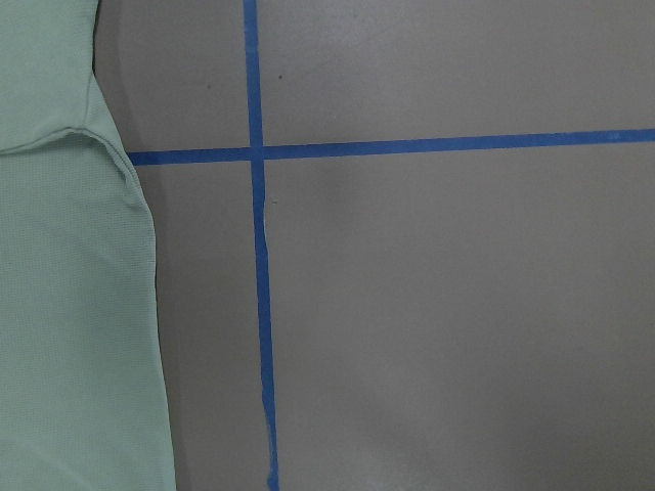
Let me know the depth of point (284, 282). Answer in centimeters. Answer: 36.9
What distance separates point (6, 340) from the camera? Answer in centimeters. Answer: 36.0
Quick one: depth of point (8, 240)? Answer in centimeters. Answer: 35.7
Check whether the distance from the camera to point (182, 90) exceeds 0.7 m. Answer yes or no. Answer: no
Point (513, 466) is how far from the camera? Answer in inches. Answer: 15.0
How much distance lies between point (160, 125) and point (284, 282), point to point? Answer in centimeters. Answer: 15.3
